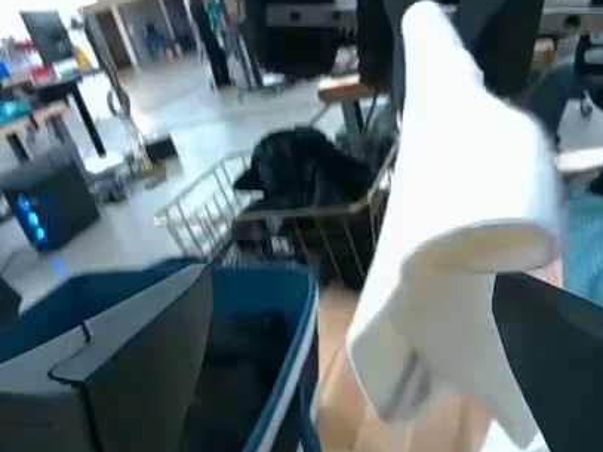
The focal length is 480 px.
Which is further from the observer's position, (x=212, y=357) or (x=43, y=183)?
(x=43, y=183)

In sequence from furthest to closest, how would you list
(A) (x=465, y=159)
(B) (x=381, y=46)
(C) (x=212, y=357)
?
(C) (x=212, y=357) → (B) (x=381, y=46) → (A) (x=465, y=159)

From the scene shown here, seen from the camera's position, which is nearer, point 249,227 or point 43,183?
point 249,227

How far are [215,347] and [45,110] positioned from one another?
3678 mm

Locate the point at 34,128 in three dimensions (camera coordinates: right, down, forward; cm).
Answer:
(-195.9, -71.9, 352.6)

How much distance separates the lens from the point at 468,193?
3.69 inches

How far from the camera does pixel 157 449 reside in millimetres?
81

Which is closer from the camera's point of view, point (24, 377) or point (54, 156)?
point (24, 377)

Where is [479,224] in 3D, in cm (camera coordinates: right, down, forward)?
(3.3, 0.0, 8.8)

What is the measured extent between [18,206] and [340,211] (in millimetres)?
3287

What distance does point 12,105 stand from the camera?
11.106 ft

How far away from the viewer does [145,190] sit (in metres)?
4.034

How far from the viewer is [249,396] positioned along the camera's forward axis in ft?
1.265

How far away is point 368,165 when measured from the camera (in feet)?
1.993

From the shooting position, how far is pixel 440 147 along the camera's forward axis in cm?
11.1

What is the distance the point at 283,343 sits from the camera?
1.349 feet

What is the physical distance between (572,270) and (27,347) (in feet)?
1.756

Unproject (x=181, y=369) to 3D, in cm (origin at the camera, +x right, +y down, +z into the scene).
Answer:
(-2.2, 2.7, 9.0)

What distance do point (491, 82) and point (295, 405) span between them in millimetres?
235

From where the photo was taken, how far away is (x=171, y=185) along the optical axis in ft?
13.040

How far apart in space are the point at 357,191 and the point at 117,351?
54.3 cm

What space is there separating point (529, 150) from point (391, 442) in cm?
35.0

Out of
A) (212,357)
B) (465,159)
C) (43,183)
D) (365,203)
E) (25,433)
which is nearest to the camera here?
(25,433)
